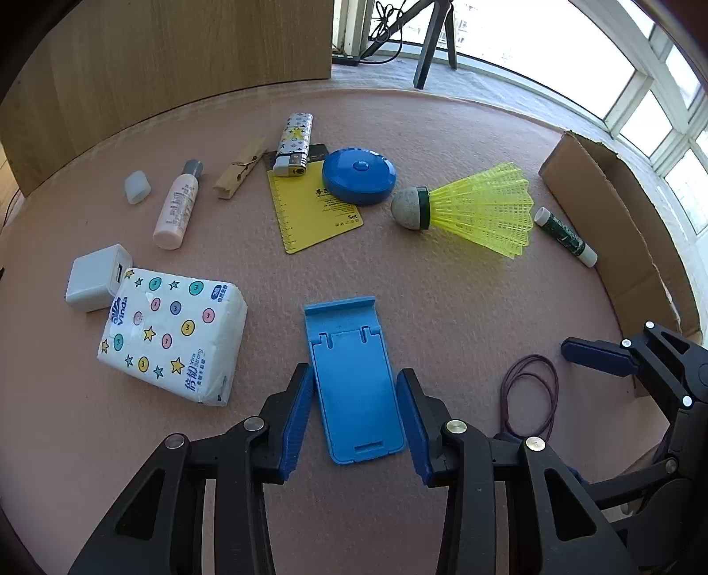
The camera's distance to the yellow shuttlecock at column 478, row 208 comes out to 13.4 centimetres.
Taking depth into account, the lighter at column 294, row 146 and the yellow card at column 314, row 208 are 5.9 centimetres apart.
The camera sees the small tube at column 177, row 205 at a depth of 13.7 centimetres.
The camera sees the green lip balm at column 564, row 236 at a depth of 17.3 centimetres.
